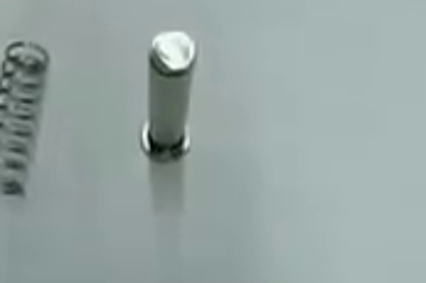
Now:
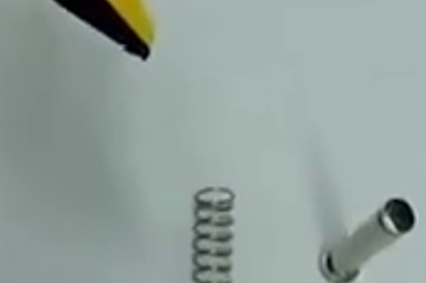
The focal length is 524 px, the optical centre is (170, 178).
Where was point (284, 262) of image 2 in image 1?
[94, 128]
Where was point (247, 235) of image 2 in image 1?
[58, 98]
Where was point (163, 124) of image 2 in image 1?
out of view
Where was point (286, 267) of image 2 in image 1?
[96, 134]
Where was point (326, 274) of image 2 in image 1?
[142, 145]
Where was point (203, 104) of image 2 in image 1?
out of view
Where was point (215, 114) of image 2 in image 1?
out of view
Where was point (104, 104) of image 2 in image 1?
out of view
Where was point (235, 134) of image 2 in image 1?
out of view
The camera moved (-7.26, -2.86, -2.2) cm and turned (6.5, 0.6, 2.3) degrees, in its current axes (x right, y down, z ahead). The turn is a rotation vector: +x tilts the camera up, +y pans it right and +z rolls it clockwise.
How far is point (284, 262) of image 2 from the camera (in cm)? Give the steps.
In image 1: (94, 128)
Lens distortion: small
Corrected for the turn = (94, 128) rotated by (-6.5, -0.6, -2.3) degrees = (88, 191)
Disparity in x = 88 - 284 = -196 px
Pixels from centre = 88 - 170 = -82 px
Depth = (focal length * move right - pixels from centre * move ahead) / disparity = (524 * (-7.26) - (-82) * (-2.2)) / (-196) = (-3804.24 - 180.4) / (-196) = -3984.64 / (-196) = 20.3 cm
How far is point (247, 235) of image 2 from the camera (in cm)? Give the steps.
In image 1: (58, 98)
Lens distortion: small
Corrected for the turn = (58, 98) rotated by (-6.5, -0.6, -2.3) degrees = (52, 163)
Disparity in x = 52 - 247 = -195 px
Pixels from centre = 52 - 170 = -118 px
Depth = (focal length * move right - pixels from centre * move ahead) / disparity = (524 * (-7.26) - (-118) * (-2.2)) / (-195) = (-3804.24 - 259.6) / (-195) = -4063.84 / (-195) = 20.8 cm
